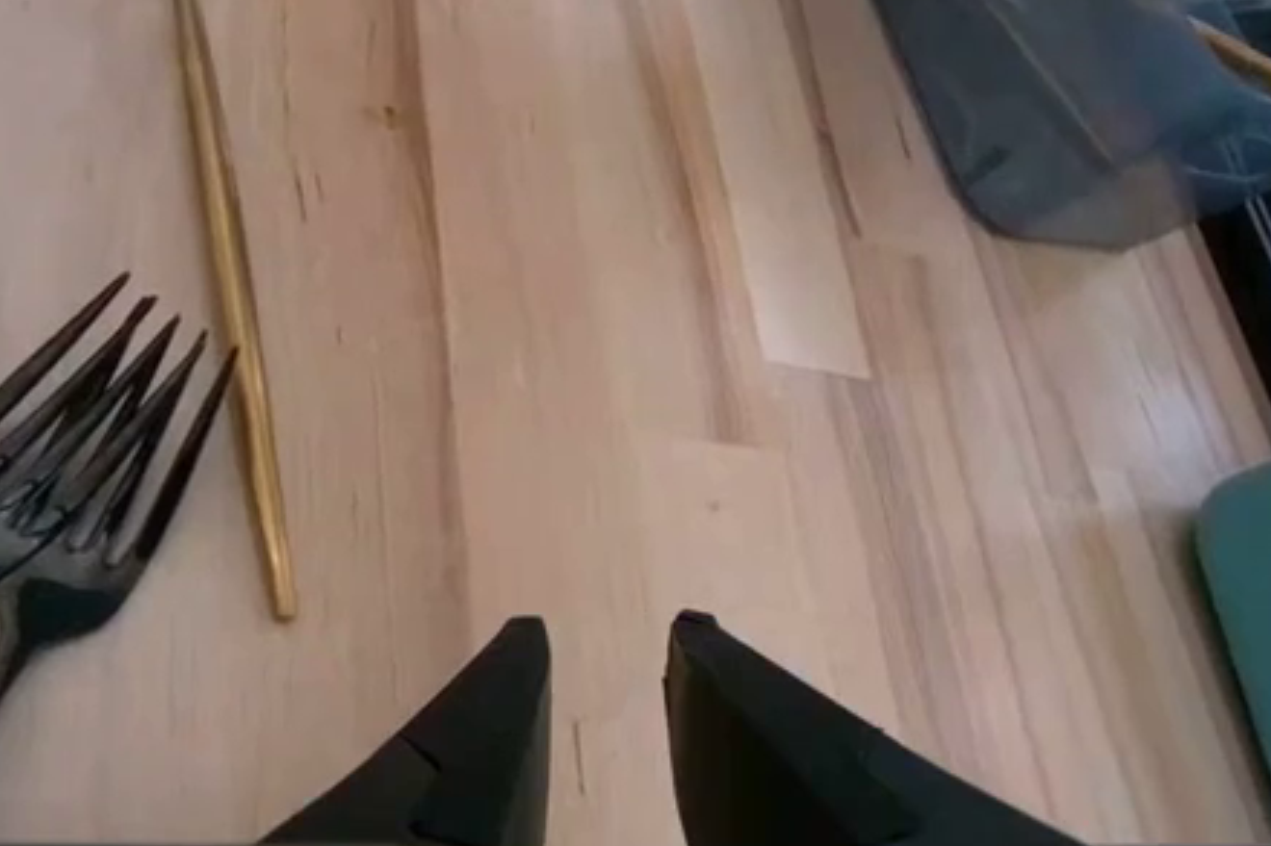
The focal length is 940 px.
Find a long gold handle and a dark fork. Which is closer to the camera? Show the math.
Long gold handle: at (192, 33), depth ≈ 19.8 cm
Dark fork: at (56, 599), depth ≈ 14.6 cm
Comparison: 14.6 < 19.8
Closer to the camera: dark fork
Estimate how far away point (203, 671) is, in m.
0.155
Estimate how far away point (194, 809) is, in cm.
14.7
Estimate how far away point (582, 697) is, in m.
0.188
